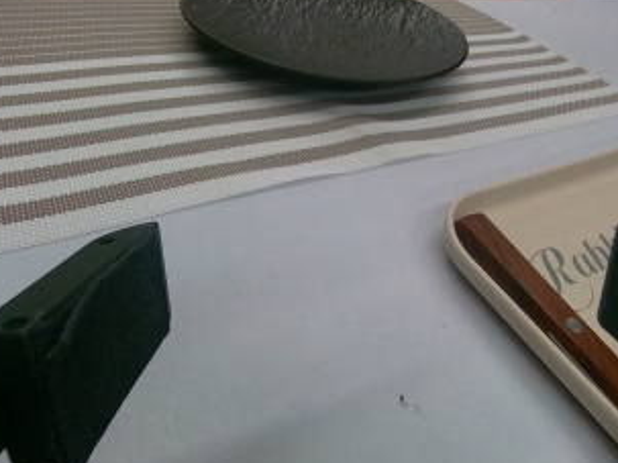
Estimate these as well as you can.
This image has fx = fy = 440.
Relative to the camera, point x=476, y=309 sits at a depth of 17.1 centimeters.
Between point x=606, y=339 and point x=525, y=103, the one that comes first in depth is point x=606, y=339.
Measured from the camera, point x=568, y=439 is 13.7 centimeters away.
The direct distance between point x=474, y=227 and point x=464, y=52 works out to 18.0 centimeters.
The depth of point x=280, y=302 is 16.4 centimeters.
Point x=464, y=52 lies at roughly 30.6 centimeters from the camera.
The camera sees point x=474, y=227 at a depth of 18.4 centimeters.
